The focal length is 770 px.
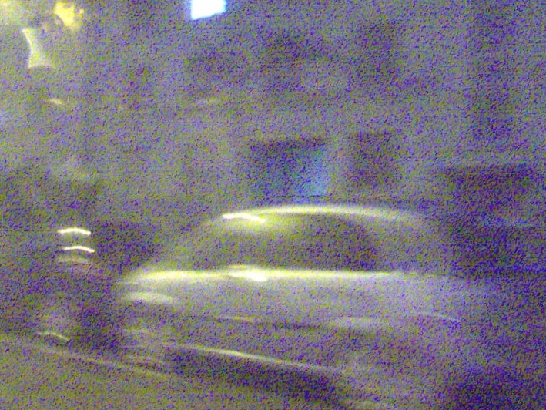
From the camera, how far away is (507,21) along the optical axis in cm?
1963

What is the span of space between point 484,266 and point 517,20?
15.5 m

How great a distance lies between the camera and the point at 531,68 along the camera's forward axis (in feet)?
61.6

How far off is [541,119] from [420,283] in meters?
14.4

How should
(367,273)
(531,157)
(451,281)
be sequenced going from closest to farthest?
(451,281)
(367,273)
(531,157)

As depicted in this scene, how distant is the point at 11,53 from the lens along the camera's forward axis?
115ft

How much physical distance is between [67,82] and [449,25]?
1776 cm

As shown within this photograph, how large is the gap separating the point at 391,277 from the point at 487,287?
0.67 metres

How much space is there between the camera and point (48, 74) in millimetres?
32803

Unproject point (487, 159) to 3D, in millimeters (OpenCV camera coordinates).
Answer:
(5457, -1142, 19483)

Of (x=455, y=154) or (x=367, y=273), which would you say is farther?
(x=455, y=154)

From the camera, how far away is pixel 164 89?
27.7m

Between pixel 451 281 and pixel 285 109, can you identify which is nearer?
pixel 451 281

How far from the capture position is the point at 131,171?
2921 cm

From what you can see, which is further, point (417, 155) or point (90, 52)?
point (90, 52)

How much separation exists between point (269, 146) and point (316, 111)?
7.96 ft

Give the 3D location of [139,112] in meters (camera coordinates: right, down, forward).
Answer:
(-5.04, -3.38, 29.03)

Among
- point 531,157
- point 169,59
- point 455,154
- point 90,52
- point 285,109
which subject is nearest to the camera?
point 531,157

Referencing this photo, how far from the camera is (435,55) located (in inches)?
808

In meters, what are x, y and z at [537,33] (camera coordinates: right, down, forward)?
(6.45, -4.07, 18.67)

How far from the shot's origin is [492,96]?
2249cm

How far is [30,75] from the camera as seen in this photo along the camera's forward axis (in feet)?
111

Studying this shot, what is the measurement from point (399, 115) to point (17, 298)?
46.5ft
